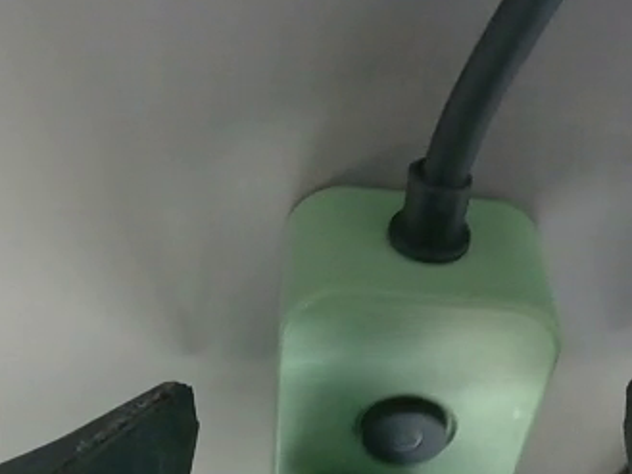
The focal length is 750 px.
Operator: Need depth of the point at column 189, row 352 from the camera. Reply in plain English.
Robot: The camera is 15.9 cm from the point at column 189, row 352.
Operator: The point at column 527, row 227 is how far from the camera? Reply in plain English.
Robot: That's 12.6 cm.
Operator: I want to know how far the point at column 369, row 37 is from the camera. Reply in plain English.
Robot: Its depth is about 11.8 cm.
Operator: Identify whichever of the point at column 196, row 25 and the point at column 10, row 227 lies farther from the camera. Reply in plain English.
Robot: The point at column 10, row 227.
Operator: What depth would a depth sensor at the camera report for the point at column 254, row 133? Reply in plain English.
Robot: It's about 12.9 cm away.
